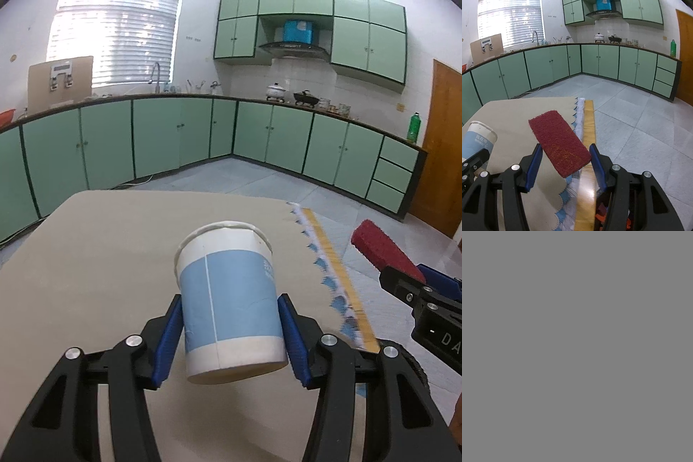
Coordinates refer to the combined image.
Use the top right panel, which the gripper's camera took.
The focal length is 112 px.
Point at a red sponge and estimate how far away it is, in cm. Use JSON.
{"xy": [559, 141], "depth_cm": 11.9}
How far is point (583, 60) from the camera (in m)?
2.27
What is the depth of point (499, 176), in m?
0.06
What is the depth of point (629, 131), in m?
0.92
